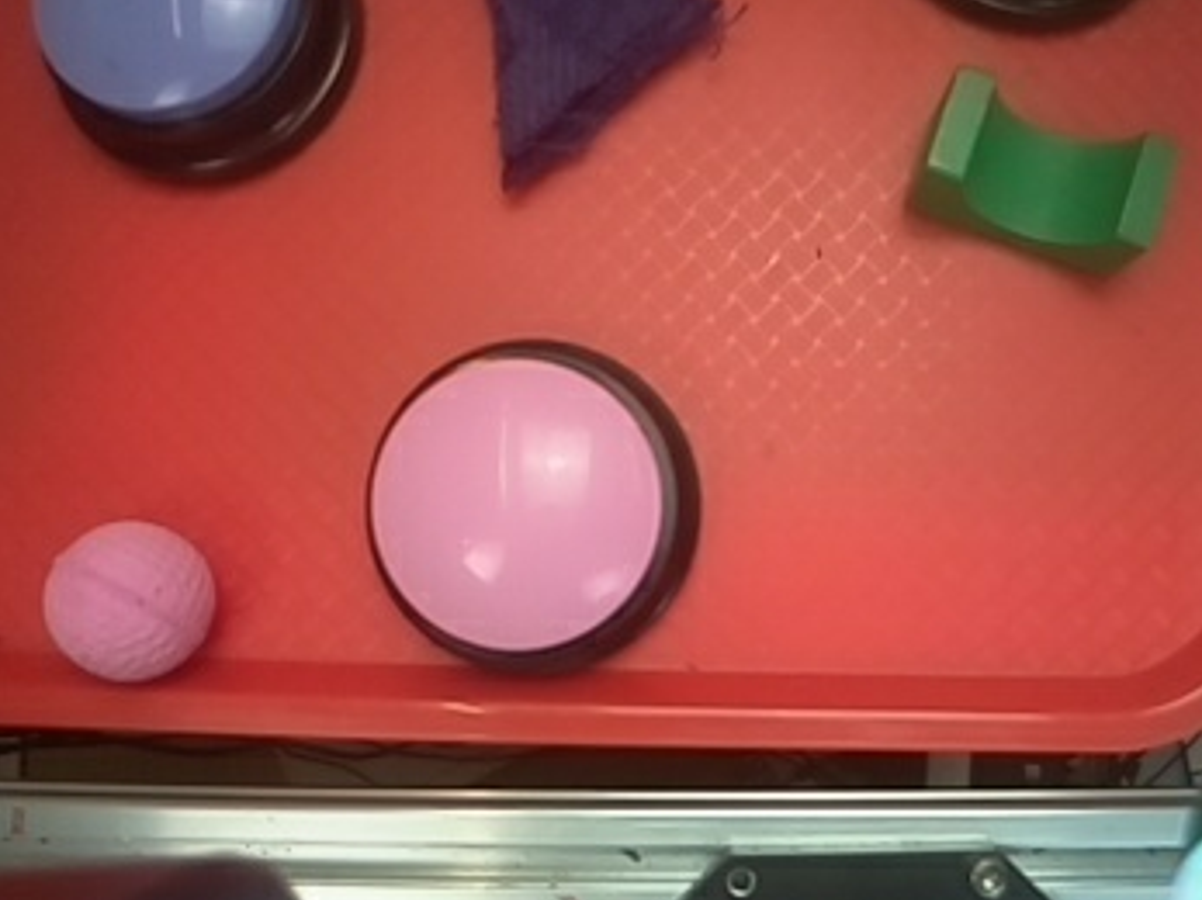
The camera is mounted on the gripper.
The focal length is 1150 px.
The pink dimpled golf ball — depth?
Around 0.273 m.

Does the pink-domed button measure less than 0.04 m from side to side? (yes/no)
No

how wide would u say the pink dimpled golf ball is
0.040 m wide.

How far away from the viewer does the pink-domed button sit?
0.274 m from the camera.

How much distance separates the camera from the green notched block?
0.295 m from the camera.

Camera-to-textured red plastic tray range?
Somewhere near 0.303 m.

